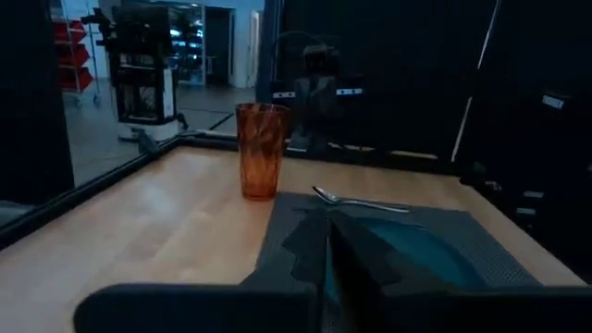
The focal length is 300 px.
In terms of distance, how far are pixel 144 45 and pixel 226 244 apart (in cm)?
309.2

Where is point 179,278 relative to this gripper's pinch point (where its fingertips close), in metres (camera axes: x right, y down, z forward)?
(-0.135, 0.096, 0.206)

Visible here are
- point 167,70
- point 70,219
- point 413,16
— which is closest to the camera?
point 70,219

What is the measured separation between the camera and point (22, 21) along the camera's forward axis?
4.254ft

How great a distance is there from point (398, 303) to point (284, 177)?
0.575m

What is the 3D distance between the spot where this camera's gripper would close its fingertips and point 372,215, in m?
0.406

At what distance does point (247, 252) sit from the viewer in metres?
0.370

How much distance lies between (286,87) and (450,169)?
467 millimetres

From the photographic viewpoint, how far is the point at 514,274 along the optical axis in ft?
1.236

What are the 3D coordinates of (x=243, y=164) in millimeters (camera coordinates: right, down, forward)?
(-92, -9, 504)

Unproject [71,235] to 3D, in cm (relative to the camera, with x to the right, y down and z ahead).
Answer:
(-28.1, 8.1, 36.7)

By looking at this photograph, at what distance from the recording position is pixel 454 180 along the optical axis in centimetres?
69.9

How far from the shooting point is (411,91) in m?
0.906

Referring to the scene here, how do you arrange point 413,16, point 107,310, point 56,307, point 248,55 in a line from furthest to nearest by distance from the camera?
point 248,55 → point 413,16 → point 56,307 → point 107,310

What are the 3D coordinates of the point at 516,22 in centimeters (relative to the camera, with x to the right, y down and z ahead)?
(59.3, -40.0, 80.4)

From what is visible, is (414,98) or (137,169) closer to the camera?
(137,169)

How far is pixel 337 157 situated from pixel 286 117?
29.8 cm

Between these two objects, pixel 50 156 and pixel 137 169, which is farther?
pixel 50 156

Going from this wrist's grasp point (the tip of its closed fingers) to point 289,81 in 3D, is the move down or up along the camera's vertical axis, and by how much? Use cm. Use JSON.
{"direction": "up", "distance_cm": 18.8}

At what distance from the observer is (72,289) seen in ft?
0.946

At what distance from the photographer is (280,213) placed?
18.60 inches

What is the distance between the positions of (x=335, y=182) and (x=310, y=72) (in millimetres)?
226

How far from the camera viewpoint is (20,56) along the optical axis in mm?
1341

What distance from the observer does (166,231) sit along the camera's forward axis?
0.396 m

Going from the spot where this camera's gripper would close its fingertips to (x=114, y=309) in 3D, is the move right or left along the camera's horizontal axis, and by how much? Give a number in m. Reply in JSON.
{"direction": "left", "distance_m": 0.032}

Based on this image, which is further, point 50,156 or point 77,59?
point 77,59

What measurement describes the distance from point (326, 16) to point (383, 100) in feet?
0.983
